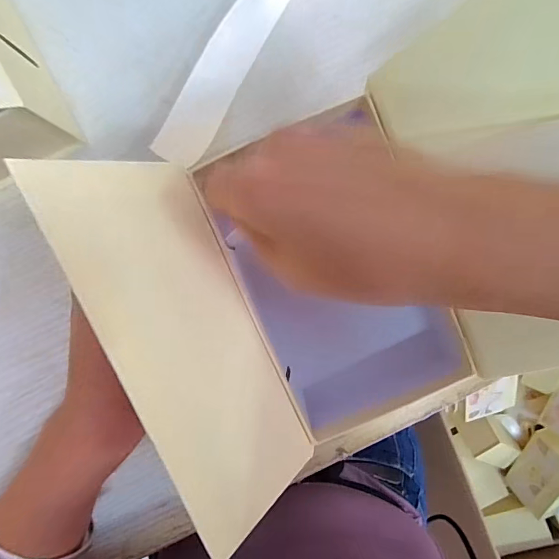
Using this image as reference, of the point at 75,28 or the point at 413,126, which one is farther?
the point at 75,28

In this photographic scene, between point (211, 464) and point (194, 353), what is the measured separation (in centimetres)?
4.7

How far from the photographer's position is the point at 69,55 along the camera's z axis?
27.8 centimetres

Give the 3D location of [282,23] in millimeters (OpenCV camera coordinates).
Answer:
(3, -146, 270)

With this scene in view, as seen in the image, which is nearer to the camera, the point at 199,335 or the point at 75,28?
the point at 199,335

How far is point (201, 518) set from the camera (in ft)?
0.507

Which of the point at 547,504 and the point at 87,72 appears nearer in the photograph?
the point at 87,72

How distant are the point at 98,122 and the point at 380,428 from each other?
25.9 centimetres

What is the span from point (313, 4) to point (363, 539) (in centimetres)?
35.6

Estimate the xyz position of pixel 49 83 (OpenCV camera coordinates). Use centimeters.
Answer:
(-13.2, -11.1, 27.9)

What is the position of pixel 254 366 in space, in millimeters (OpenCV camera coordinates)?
(-12, 44, 205)

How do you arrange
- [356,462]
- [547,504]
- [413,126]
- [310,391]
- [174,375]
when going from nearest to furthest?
[174,375], [413,126], [310,391], [356,462], [547,504]

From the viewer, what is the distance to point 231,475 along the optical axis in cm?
17.1

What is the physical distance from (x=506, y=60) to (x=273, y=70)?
139 millimetres

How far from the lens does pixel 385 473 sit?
0.411 metres

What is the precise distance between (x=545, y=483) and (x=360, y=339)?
72.5 cm

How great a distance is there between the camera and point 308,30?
0.270m

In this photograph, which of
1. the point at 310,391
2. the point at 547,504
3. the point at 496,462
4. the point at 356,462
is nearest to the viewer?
the point at 310,391

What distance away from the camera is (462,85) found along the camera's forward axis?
7.26 inches

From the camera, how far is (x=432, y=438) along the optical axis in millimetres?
554

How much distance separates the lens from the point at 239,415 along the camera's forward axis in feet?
0.613

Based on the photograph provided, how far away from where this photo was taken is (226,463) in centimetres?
17.2

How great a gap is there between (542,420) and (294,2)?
81.0 cm
